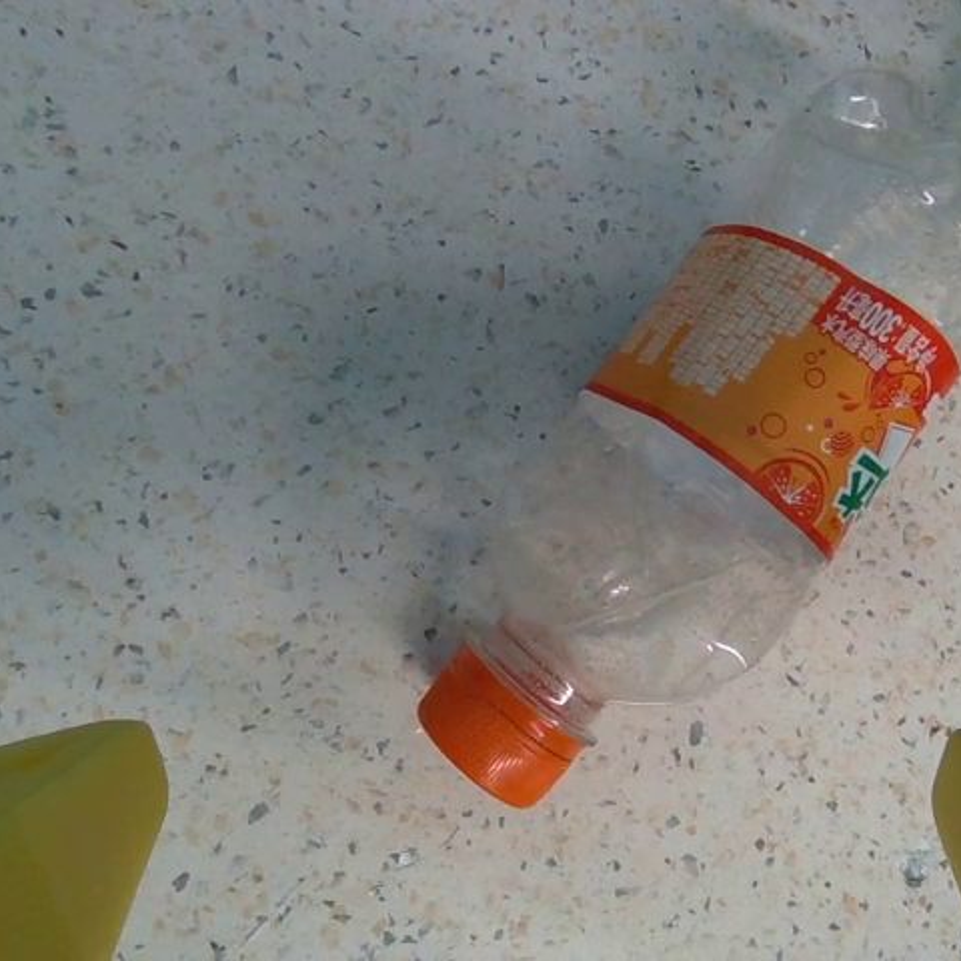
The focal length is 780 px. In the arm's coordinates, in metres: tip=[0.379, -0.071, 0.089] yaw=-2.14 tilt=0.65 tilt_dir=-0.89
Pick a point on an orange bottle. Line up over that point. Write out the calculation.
Orange bottle: at (737, 461)
Where the gripper would land: (489, 710)
Error right in the image ≈ 0.037 m
Error up in the image ≈ 0.042 m
Image right, in the arm's axes = (cos(yaw), sin(yaw)) = (cos(-2.14), sin(-2.14)) = (-0.539, -0.842)
Image up, in the arm's axes = (-sin(yaw), cos(yaw)) = (0.842, -0.539)
Move = error right × image right + error up × image up = 0.037 × (-0.539, -0.842) + 0.042 × (0.842, -0.539) = (0.015, -0.054) m
Goal = tip + move = (0.379, -0.071) + (0.015, -0.054) = (0.394, -0.125) m
Length of the move = √(0.015² + (-0.054)²) = 0.056 m
Lined up to begin with (within 0.02 m)? 0.056 ≥ 0.02, so no
